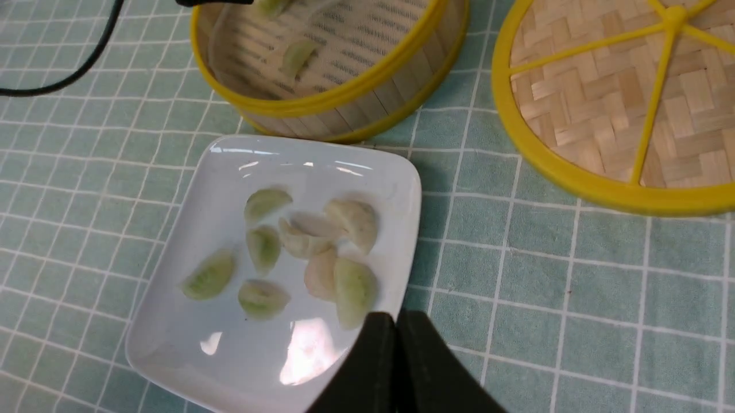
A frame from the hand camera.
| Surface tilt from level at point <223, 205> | 4° |
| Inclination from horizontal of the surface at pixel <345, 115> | 89° |
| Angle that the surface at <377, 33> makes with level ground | 5° |
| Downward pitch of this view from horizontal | 58° |
